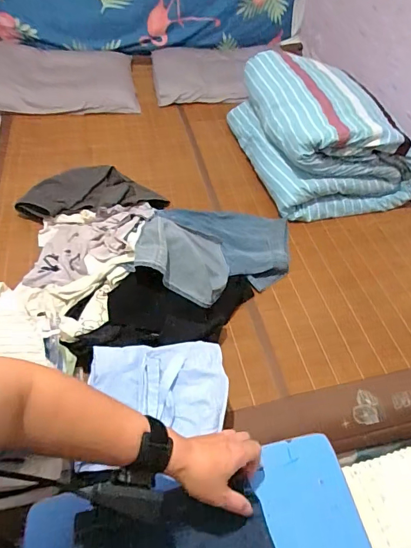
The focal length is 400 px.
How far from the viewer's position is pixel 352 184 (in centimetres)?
132.9

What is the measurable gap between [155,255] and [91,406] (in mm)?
667

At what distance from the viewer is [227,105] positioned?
1.85 m

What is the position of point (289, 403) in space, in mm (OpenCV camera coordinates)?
(204, 311, 988)

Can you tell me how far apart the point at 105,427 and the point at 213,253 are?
792 millimetres

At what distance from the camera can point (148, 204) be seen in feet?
4.22

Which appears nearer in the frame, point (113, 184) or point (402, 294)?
point (402, 294)

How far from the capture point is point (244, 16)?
200.3cm

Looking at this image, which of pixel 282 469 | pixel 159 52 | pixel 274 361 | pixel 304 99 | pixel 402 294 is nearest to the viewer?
pixel 282 469

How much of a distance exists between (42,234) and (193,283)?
53.7 centimetres

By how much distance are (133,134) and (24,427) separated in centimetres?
153.7

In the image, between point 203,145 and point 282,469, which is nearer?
point 282,469

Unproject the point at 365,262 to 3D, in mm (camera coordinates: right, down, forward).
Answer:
(507, -39, 1245)

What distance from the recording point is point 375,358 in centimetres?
104.7

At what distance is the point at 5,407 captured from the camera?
347mm

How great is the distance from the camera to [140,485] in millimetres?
431

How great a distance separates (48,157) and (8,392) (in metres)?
1.51

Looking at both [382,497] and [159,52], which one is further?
[159,52]

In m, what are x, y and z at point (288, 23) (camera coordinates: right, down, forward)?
(0.468, -1.408, 2.108)

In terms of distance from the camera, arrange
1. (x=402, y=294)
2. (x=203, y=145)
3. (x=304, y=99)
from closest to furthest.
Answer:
(x=402, y=294), (x=304, y=99), (x=203, y=145)

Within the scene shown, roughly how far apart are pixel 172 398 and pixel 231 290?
391mm

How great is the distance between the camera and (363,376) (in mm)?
1025

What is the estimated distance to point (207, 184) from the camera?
5.304 feet
